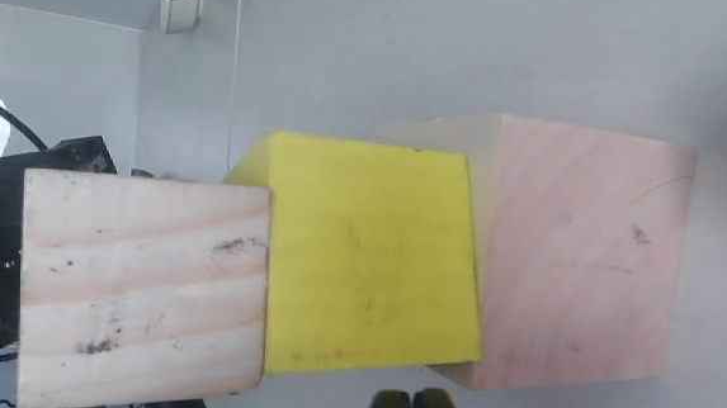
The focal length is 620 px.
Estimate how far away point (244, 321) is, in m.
0.156
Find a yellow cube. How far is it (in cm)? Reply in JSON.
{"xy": [373, 278], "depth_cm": 16.6}
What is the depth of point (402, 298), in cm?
17.1
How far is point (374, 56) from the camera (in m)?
0.432
